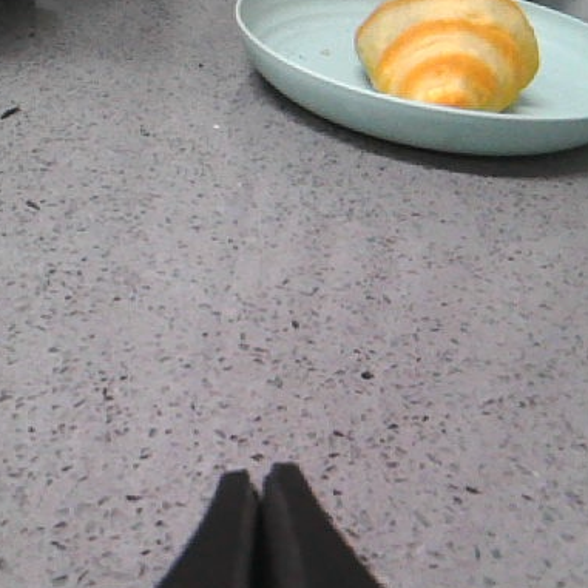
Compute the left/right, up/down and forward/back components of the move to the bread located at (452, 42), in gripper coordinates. 8.1 cm right, 6.7 cm up, 24.1 cm forward
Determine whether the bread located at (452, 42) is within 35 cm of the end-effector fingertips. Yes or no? yes
